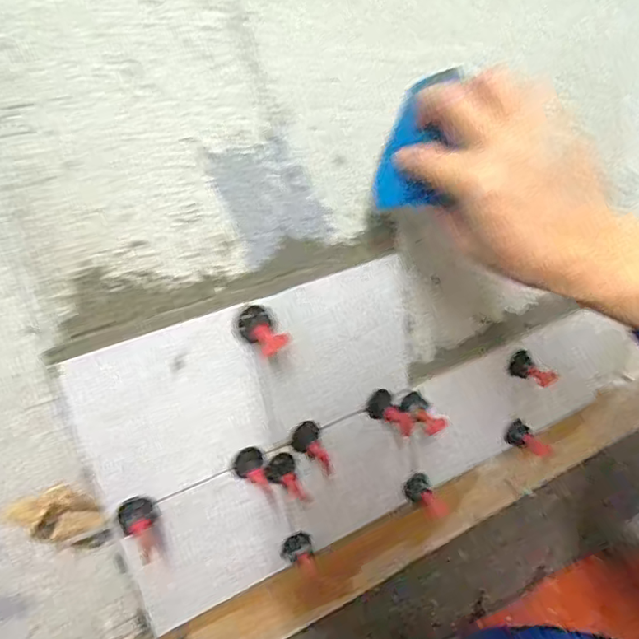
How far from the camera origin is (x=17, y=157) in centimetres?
34.1

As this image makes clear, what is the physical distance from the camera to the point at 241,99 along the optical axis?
0.392 meters

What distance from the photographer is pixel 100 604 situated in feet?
1.606

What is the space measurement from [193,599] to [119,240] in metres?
0.348

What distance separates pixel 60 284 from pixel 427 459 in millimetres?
421

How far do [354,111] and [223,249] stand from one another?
0.497 ft

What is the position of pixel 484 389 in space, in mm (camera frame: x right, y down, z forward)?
(199, 85, 657)

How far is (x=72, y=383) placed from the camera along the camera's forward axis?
383 millimetres

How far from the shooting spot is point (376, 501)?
1.967 feet

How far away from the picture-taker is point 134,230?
0.392 m

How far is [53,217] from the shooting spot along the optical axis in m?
0.365

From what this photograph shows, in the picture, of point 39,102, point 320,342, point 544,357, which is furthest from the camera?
point 544,357

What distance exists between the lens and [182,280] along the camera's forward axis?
421mm

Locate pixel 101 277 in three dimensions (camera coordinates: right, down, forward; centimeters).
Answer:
(-15.7, -3.0, 39.3)

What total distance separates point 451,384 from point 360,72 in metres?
0.364

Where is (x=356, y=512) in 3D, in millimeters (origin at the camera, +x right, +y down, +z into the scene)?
(39, 208, 588)

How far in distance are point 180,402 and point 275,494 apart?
14.5 cm

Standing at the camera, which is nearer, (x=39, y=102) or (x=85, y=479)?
(x=39, y=102)

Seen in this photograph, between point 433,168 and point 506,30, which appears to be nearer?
point 433,168

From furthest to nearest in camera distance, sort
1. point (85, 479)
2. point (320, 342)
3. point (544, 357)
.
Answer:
point (544, 357), point (320, 342), point (85, 479)

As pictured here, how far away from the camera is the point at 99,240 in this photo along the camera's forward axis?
384 mm

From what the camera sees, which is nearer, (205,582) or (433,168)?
(433,168)

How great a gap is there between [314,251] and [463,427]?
31.9 cm
